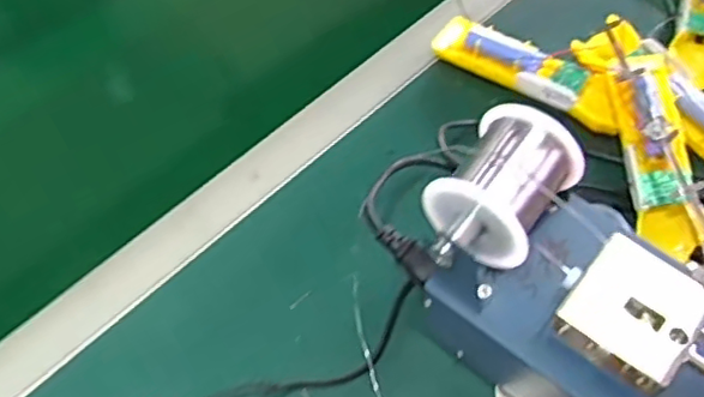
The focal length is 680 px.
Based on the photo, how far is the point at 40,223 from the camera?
48.71 inches

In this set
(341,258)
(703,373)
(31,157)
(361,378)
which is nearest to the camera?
(703,373)

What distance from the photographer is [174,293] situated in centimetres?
48.6

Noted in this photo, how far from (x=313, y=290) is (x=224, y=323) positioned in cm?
6.5

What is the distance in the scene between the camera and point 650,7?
0.593 m

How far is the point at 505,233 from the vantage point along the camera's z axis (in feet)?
1.189

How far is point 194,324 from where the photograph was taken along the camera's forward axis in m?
0.476

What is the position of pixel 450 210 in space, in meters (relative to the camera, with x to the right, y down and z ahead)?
(0.056, 0.007, 0.383)

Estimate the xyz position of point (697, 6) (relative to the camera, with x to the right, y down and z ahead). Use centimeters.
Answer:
(29.0, -16.1, 56.3)

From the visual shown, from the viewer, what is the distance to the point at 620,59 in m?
0.507

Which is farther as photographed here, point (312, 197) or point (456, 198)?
point (312, 197)

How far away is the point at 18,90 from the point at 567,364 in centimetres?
99.2

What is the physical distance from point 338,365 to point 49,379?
0.189m

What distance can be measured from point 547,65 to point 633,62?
6.4 cm

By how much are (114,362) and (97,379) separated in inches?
0.57

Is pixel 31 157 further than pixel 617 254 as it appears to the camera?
Yes

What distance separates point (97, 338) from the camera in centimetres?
46.7

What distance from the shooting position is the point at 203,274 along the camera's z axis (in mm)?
493

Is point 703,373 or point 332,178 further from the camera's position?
point 332,178

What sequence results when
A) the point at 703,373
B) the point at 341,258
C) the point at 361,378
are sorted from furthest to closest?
the point at 341,258 → the point at 361,378 → the point at 703,373

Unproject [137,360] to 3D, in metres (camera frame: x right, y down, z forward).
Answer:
(-0.144, 0.109, 0.464)

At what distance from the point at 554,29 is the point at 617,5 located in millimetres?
65

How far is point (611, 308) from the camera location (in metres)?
0.365
